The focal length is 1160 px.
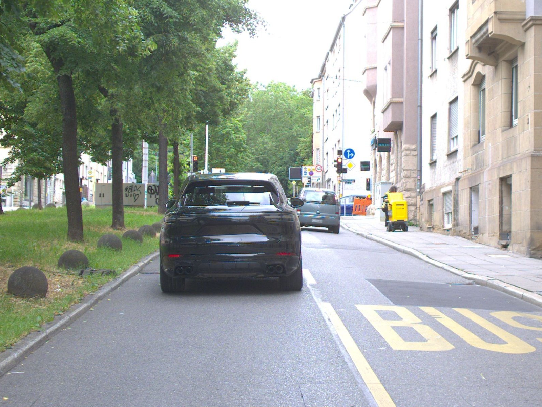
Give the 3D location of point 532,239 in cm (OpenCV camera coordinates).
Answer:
(605, 84, 2685)

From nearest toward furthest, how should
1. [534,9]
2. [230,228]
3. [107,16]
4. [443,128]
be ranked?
1. [230,228]
2. [107,16]
3. [534,9]
4. [443,128]

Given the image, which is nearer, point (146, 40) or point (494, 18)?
point (146, 40)

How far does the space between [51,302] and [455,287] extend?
23.1ft

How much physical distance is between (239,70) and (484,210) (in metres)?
19.0

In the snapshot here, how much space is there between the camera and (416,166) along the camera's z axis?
48.8 m

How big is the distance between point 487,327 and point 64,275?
276 inches

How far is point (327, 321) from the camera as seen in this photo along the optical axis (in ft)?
42.1

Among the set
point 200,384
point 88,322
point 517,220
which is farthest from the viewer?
point 517,220

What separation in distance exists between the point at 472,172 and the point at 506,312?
20595 millimetres

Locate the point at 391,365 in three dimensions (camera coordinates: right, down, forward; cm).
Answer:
(102, 137, 988)

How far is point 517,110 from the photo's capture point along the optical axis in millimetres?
29691

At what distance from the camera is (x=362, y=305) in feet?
48.4

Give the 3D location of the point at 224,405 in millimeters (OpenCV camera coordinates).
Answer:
(-324, 1388, 8058)

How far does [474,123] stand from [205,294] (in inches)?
814

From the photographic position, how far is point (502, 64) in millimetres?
30554

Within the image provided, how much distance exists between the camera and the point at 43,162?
41536 millimetres

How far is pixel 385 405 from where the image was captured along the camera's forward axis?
26.5 ft

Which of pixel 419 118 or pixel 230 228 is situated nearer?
pixel 230 228

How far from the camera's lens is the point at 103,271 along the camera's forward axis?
1776 cm

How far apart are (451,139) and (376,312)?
86.5 feet

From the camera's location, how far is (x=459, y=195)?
37614 mm

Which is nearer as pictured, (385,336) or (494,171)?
(385,336)
